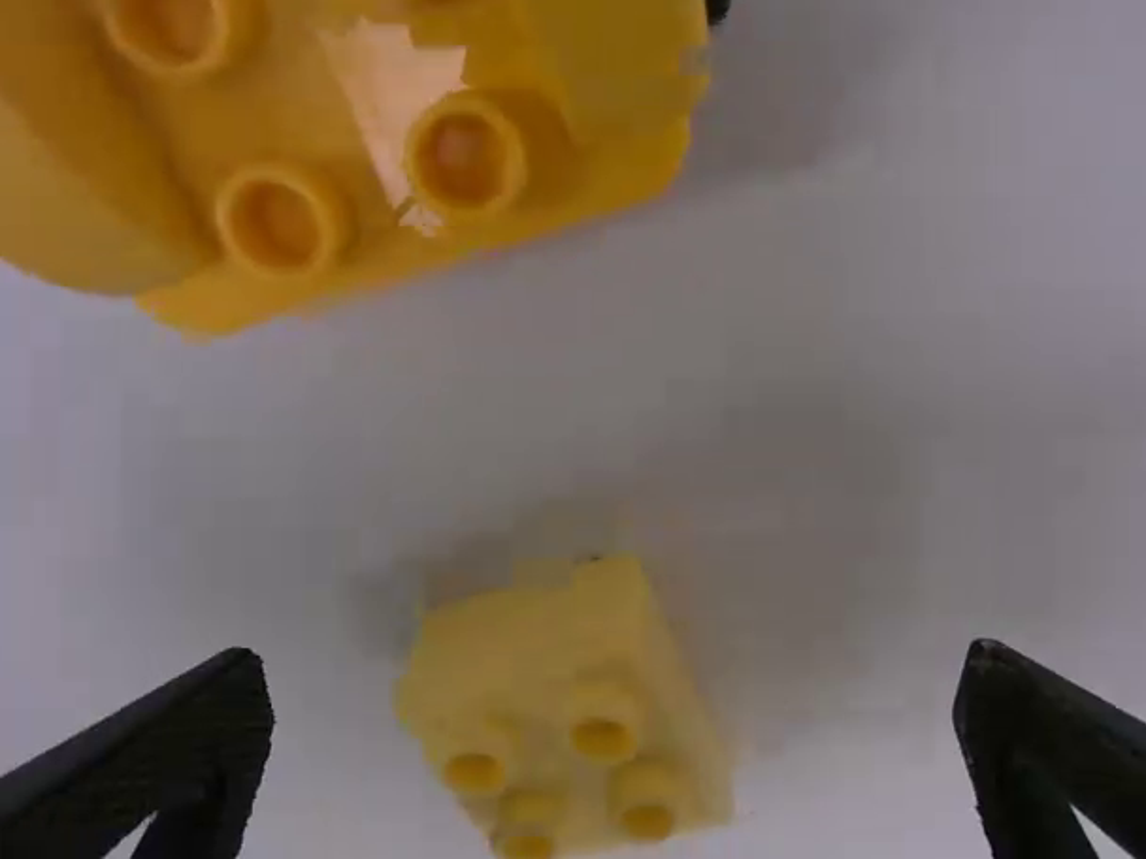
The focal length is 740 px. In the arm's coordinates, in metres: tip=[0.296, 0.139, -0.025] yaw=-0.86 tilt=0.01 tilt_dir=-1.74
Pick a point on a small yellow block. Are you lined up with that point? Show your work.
Small yellow block: pixel (575, 718)
Spot straight below the gripper: (610, 686)
Error right in the picture: about -0.004 m
Error up in the picture: about 0.000 m
Picture right, in the arm's axes = (cos(yaw), sin(yaw)) = (cos(-0.86), sin(-0.86)) = (0.652, -0.758)
Picture up, in the arm's axes = (-sin(yaw), cos(yaw)) = (0.758, 0.652)
Move = error right * picture right + error up * picture up = -0.004 * (0.652, -0.758) + 0.000 * (0.758, 0.652) = (-0.003, 0.003) m
Goal = tip + move = (0.296, 0.139) + (-0.003, 0.003) = (0.293, 0.142) m
Distance to move = sqrt((-0.003)^2 + 0.003^2) = 0.004 m
Lined up (within 0.02 m)? 0.004 < 0.02, so yes
